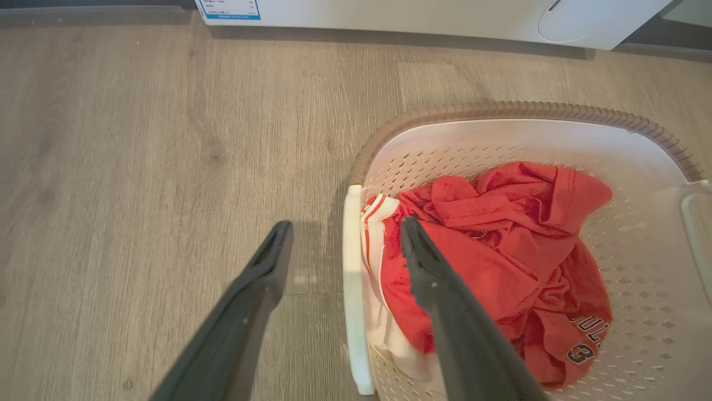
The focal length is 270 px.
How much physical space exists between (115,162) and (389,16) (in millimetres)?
381

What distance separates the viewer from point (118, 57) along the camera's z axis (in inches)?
13.99

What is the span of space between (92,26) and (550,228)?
637 millimetres

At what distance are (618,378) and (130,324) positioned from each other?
0.459 m

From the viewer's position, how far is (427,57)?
40.4 cm

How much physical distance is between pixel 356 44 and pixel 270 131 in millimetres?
182

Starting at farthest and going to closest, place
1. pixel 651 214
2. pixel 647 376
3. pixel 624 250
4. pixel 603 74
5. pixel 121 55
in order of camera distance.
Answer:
pixel 603 74 > pixel 121 55 > pixel 624 250 > pixel 651 214 > pixel 647 376

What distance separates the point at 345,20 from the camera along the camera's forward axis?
347 millimetres

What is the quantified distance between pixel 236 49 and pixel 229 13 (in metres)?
0.051

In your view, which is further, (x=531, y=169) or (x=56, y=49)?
(x=56, y=49)

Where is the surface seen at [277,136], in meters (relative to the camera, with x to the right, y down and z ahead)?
(-0.098, -0.071, 0.346)

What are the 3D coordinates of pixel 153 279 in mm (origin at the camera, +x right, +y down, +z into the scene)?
(-216, 94, 286)

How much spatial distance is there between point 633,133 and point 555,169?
0.221ft

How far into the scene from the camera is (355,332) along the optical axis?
14.3 centimetres

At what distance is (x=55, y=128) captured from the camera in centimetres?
32.2

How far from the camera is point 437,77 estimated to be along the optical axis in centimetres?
39.8

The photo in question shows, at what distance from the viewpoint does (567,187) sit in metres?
0.263

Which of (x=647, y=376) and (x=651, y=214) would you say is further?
(x=651, y=214)

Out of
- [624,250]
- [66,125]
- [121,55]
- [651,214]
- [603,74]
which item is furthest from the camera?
[603,74]

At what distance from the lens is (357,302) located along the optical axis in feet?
0.492

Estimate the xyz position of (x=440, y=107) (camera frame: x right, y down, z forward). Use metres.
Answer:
(0.064, -0.064, 0.206)

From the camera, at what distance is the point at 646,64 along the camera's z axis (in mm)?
473

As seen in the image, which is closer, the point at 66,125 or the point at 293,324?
the point at 293,324
